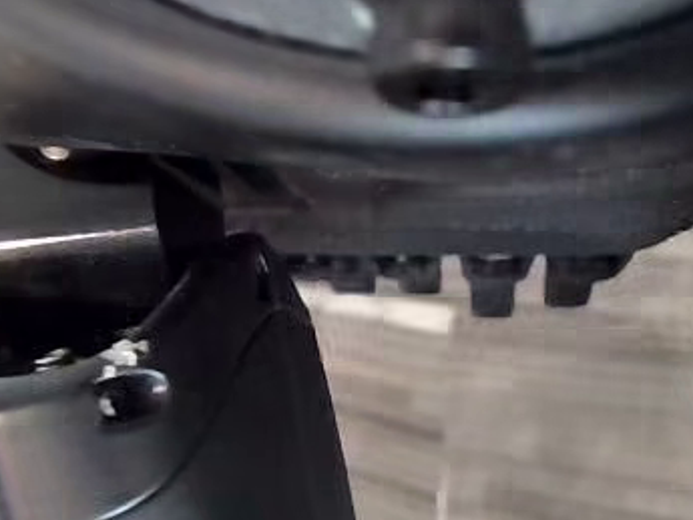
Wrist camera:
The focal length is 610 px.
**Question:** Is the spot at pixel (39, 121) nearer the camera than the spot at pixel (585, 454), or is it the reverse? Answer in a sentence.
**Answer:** Pretty sure it's the spot at pixel (39, 121).

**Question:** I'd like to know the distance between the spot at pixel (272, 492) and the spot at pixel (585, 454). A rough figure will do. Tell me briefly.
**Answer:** ~0.61m

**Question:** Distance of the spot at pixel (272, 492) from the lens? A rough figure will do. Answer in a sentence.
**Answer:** It's roughly 0.06m from the lens.

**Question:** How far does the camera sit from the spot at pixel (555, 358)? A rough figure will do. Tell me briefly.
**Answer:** Around 0.60m.

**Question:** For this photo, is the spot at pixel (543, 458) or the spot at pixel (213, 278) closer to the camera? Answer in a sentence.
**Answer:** The spot at pixel (213, 278) sits closer.

